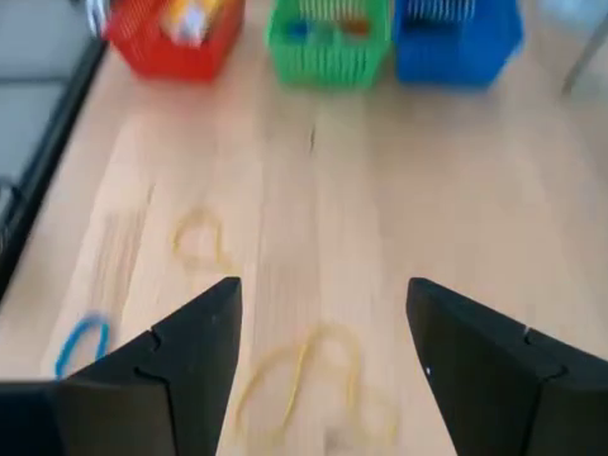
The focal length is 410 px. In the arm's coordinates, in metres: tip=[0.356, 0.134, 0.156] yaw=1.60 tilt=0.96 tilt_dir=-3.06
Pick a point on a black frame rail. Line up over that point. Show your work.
Black frame rail: pixel (27, 177)
Where the gripper would land: (326, 414)
Gap right in the picture ≈ -0.258 m
Gap up in the picture ≈ 0.193 m
Picture right, in the arm's axes = (cos(yaw), sin(yaw)) = (cos(1.60), sin(1.60)) = (-0.029, 1.000)
Picture up, in the arm's axes = (-sin(yaw), cos(yaw)) = (-1.000, -0.029)
Move = gap right × picture right + gap up × picture up = -0.258 × (-0.029, 1.000) + 0.193 × (-1.000, -0.029) = (-0.186, -0.264) m
Target = tip + move = (0.356, 0.134) + (-0.186, -0.264) = (0.170, -0.130) m
Distance to move = √((-0.186)² + (-0.264)²) = 0.323 m
Lined up to begin with (within 0.02 m)? 0.323 ≥ 0.02, so no
